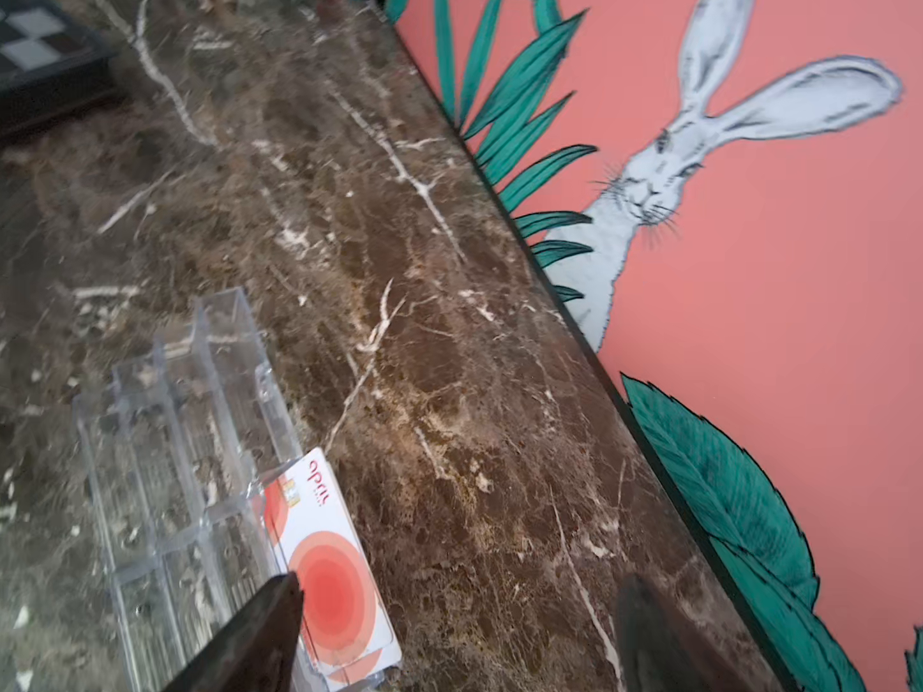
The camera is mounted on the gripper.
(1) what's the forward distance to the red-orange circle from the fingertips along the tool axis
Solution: 69 millimeters.
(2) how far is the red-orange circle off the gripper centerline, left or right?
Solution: Left: 53 millimeters.
